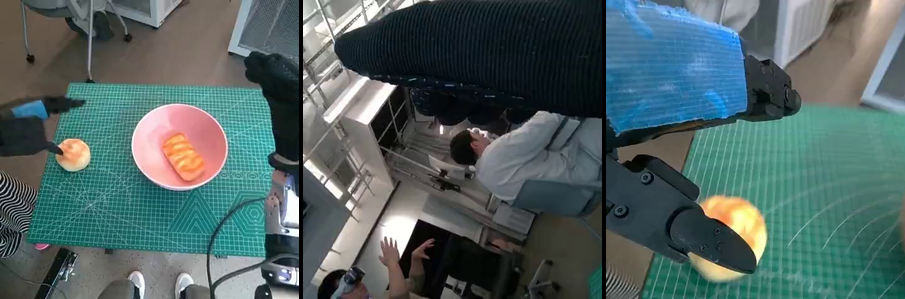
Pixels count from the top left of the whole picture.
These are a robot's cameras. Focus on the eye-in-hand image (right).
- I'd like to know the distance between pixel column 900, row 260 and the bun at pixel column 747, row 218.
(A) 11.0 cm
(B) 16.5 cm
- B
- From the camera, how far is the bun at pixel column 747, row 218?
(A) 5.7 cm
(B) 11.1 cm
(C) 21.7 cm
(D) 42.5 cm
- C
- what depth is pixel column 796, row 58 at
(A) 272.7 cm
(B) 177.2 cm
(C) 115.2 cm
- B
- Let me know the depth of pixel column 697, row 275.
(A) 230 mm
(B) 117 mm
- A
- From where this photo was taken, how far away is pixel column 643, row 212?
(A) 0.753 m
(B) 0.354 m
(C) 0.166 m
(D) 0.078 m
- D
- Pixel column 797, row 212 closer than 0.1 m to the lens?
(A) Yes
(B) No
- B
